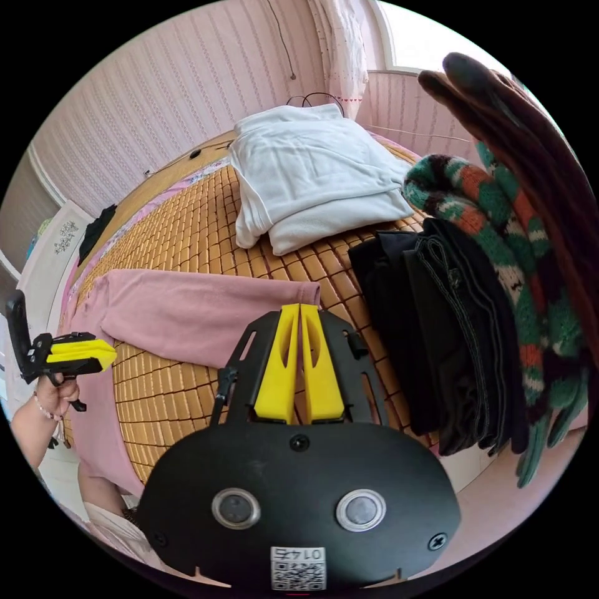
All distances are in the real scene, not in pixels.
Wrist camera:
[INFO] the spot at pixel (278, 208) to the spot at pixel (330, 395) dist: 24.4 cm.
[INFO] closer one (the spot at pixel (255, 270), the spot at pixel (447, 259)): The spot at pixel (447, 259).
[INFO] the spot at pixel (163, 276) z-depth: 25.5 cm.
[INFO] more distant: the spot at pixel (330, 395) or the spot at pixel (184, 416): The spot at pixel (184, 416).
